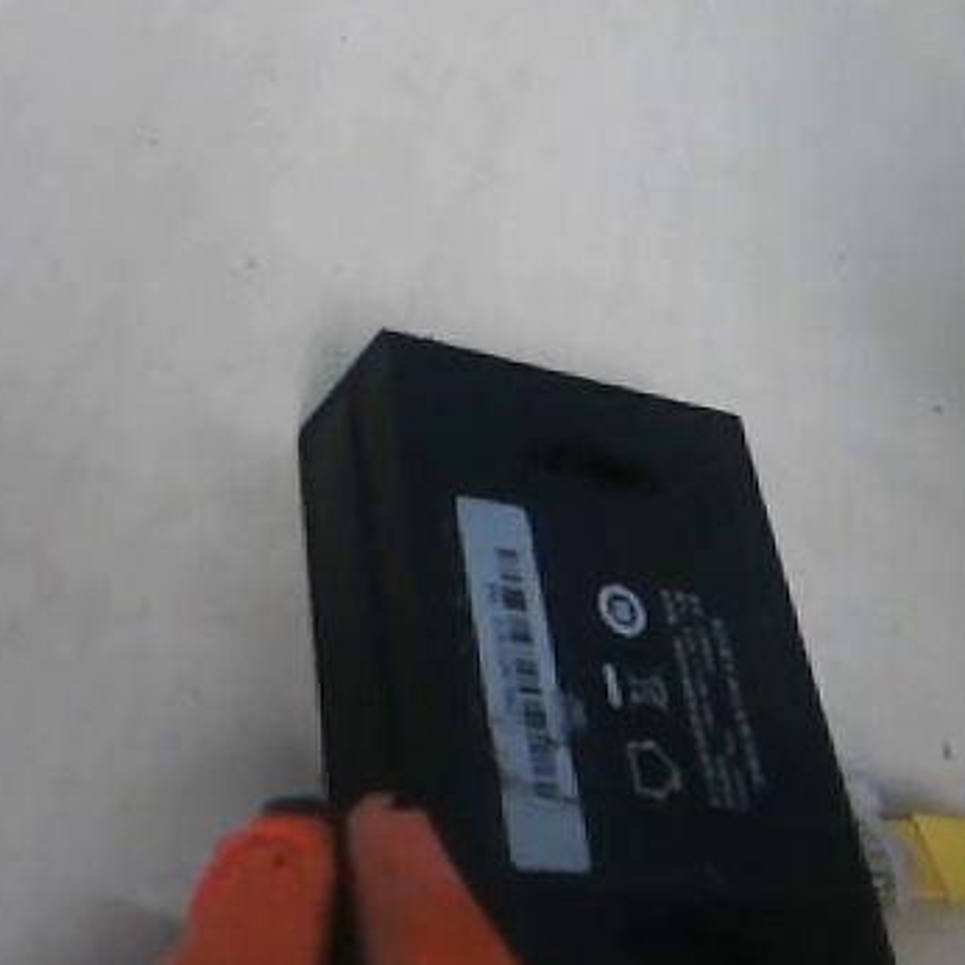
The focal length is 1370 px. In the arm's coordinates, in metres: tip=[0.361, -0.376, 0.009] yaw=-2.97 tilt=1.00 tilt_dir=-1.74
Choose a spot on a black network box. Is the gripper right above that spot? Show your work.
Black network box: pixel (564, 662)
Going straight down, the gripper lands at: (250, 955)
Gap right in the image: about 0.023 m
Gap up in the image: about 0.026 m
Image right, in the arm's axes = (cos(yaw), sin(yaw)) = (cos(-2.97), sin(-2.97)) = (-0.985, -0.171)
Image up, in the arm's axes = (-sin(yaw), cos(yaw)) = (0.171, -0.985)
Move = gap right * image right + gap up * image up = 0.023 * (-0.985, -0.171) + 0.026 * (0.171, -0.985) = (-0.018, -0.030) m
Target = tip + move = (0.361, -0.376) + (-0.018, -0.030) = (0.343, -0.406) m
Distance to move = sqrt((-0.018)^2 + (-0.030)^2) = 0.035 m
Lined up (within 0.02 m)? 0.035 >= 0.02, so no
